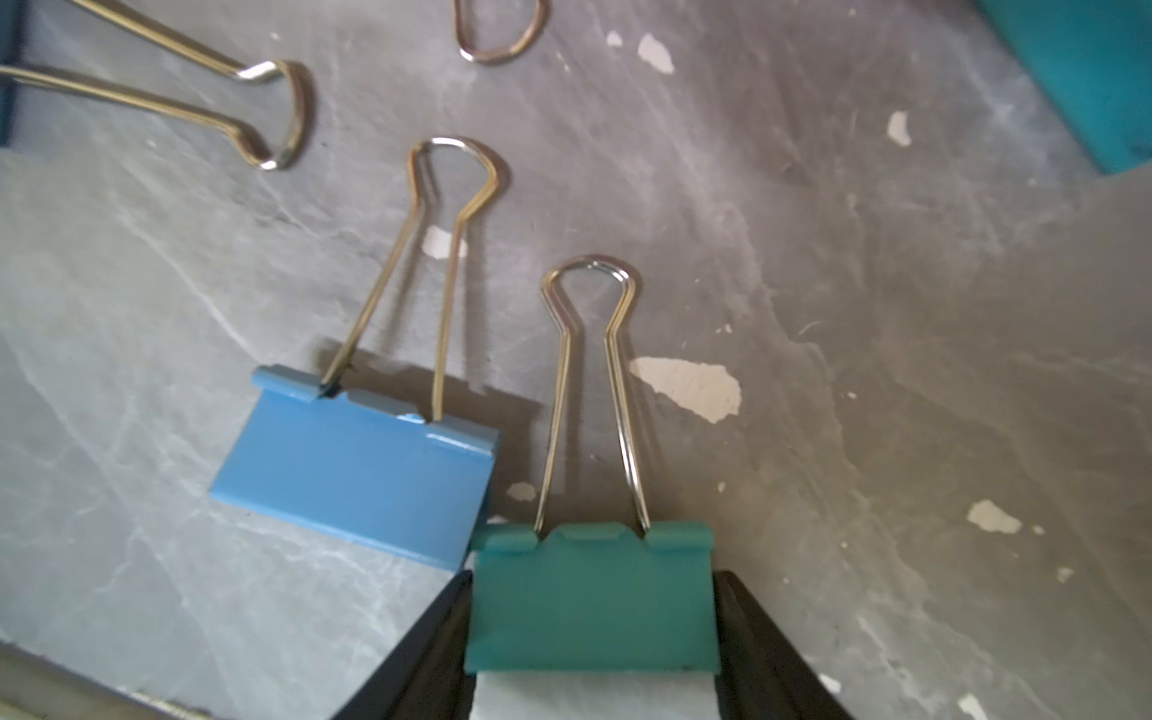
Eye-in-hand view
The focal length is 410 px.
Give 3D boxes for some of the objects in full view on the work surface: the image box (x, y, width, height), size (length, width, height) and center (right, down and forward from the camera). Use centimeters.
- blue binder clip: [210, 137, 290, 434]; [7.6, 5.0, 1.8]; [-3.5, -0.5, 8.4] cm

